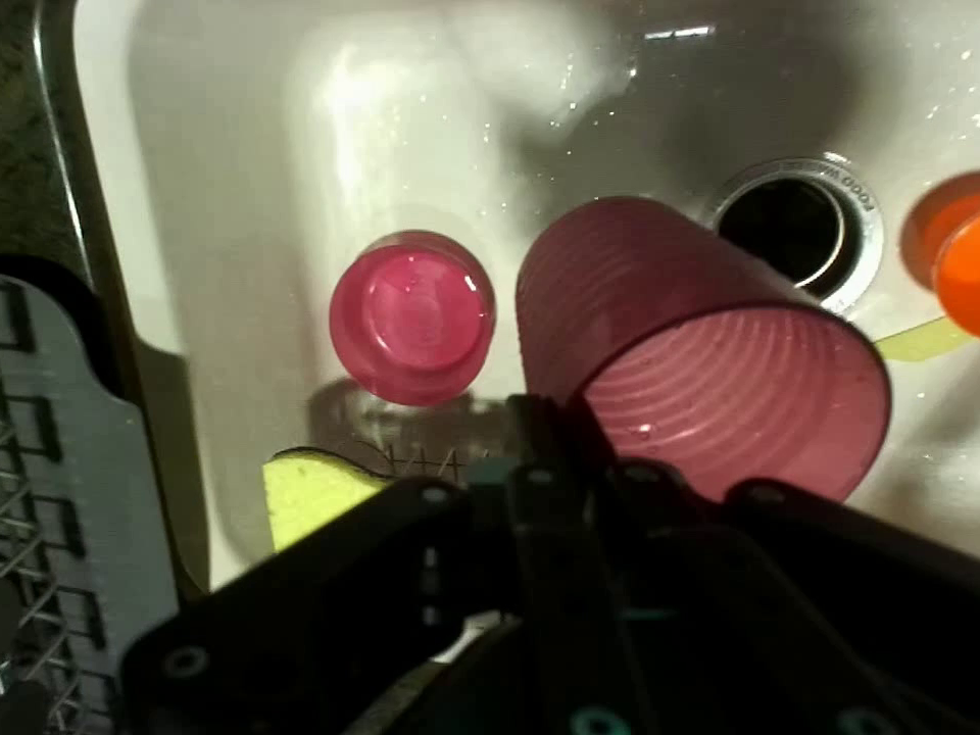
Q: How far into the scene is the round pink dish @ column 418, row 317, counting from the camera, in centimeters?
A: about 57.5 cm
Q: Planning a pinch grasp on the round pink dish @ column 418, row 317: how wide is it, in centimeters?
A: about 12.2 cm
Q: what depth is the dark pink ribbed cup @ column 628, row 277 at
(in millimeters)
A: about 164 mm
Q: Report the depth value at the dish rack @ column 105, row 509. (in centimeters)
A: about 41.6 cm
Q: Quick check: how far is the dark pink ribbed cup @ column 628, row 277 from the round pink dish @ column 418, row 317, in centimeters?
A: about 41.4 cm
